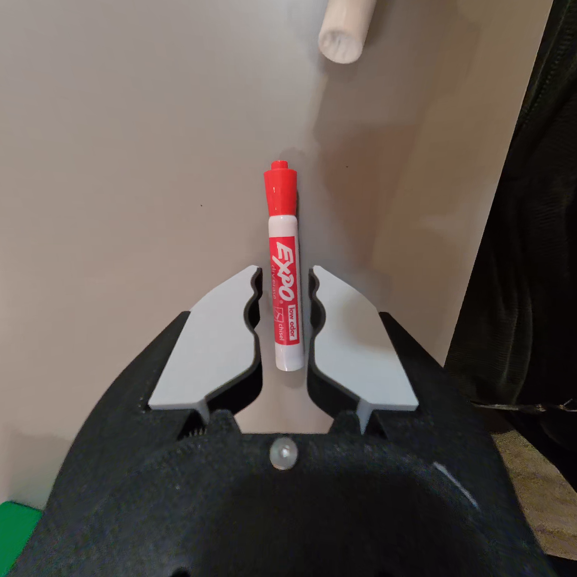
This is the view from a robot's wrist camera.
Depth comparison of the point at (222,342) and the red-capped white plastic marker at (285,268): the farther is the red-capped white plastic marker at (285,268).
The z-distance from the camera to the point at (261,234) is 15.2 centimetres.
The camera sees the point at (531,386) at a depth of 22.2 centimetres.
From the lens, the point at (468,254) is about 14.3 centimetres away.
The point at (332,203) sits 14.4 centimetres from the camera.
